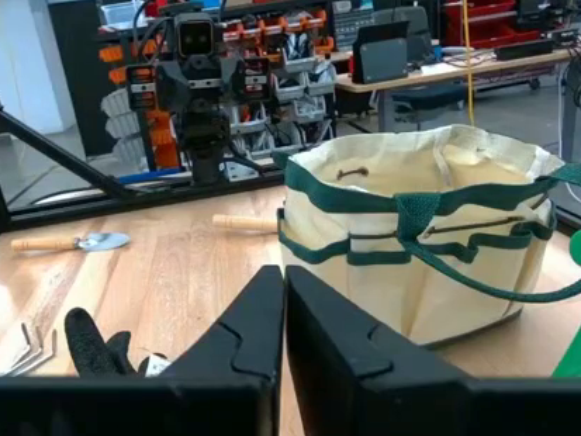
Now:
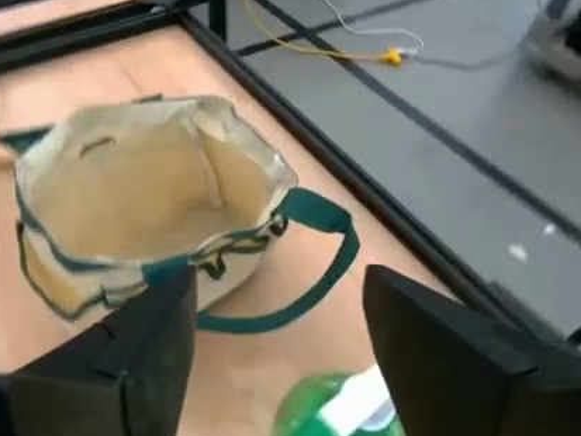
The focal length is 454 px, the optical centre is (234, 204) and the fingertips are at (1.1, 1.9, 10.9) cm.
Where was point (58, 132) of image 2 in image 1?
[323, 148]
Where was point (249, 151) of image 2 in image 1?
[505, 161]
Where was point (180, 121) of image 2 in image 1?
[432, 153]
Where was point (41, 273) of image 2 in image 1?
[293, 233]
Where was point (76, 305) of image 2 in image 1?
[325, 244]
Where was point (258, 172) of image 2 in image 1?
[516, 176]
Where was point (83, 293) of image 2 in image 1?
[332, 234]
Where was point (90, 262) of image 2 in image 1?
[348, 188]
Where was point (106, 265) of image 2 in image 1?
[361, 193]
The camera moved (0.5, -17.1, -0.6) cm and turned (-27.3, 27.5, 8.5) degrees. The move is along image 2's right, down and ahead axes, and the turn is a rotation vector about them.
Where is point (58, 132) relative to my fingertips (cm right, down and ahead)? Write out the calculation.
In image 1: (323, 148)
Lens distortion: small
Corrected for the turn = (323, 148) rotated by (27.3, -27.5, -8.5) degrees = (60, -114)
Shift in y = -114 - 132 = -246 px
Pixels from centre = -114 - 204 = -318 px
Depth = (focal length * move down - pixels from centre * move ahead) / shift = (454 * (-17.1) - (-318) * (-0.6)) / (-246) = (-7763.4 - 190.8) / (-246) = -7954.2 / (-246) = 32.3 cm
Right of the camera = (x - centre x) * depth / focal length = (58 - 234) * 32.3 / 454 = -12.5 cm
Down from the camera = (y - centre y) * depth / focal length = (132 - 204) * 32.3 / 454 = -5.1 cm
From the fingertips = (right, down, depth) - fingertips = (-12.5, -5.1, 32.3) - (1.1, 1.9, 10.9) = (-13.6, -7.0, 21.4) cm
Is that point where the fingertips would close? no
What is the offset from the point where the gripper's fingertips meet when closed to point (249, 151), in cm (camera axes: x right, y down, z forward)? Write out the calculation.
In image 1: (505, 161)
Lens distortion: small
Corrected for the turn = (505, 161) rotated by (27.3, -27.5, -8.5) degrees = (255, -91)
Shift in y = -91 - 151 = -242 px
Pixels from centre = -91 - 204 = -295 px
Depth = (focal length * move down - pixels from centre * move ahead) / shift = (454 * (-17.1) - (-295) * (-0.6)) / (-242) = (-7763.4 - 177) / (-242) = -7940.4 / (-242) = 32.8 cm
Right of the camera = (x - centre x) * depth / focal length = (249 - 234) * 32.8 / 454 = 1.1 cm
Down from the camera = (y - centre y) * depth / focal length = (151 - 204) * 32.8 / 454 = -3.8 cm
From the fingertips = (right, down, depth) - fingertips = (1.1, -3.8, 32.8) - (1.1, 1.9, 10.9) = (0.0, -5.7, 21.9) cm
Is that point where the fingertips would close? no
